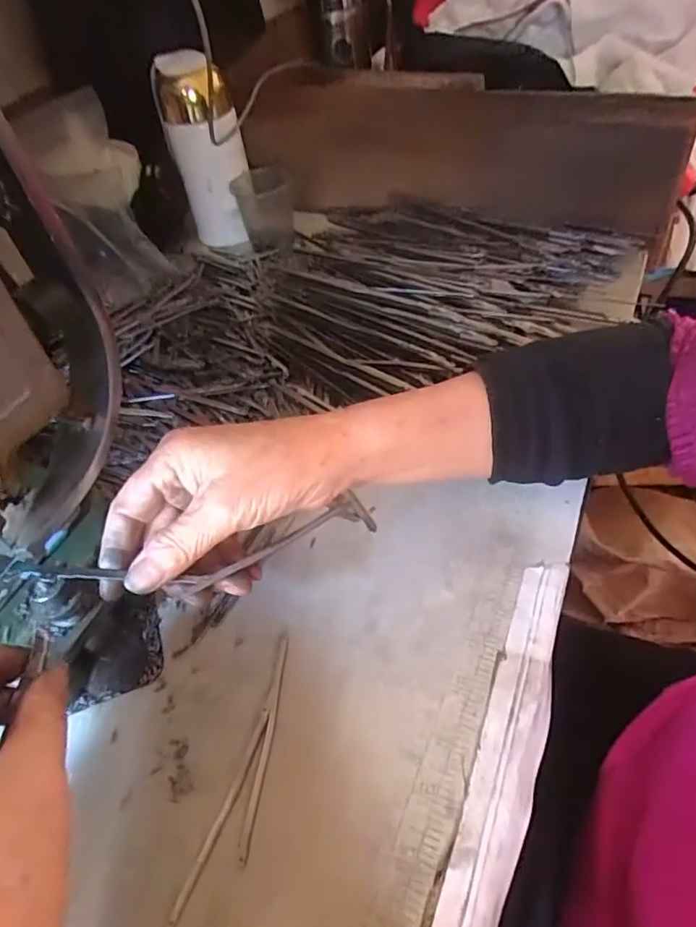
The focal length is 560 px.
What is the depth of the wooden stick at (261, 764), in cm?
26.3
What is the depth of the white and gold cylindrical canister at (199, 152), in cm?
52.2
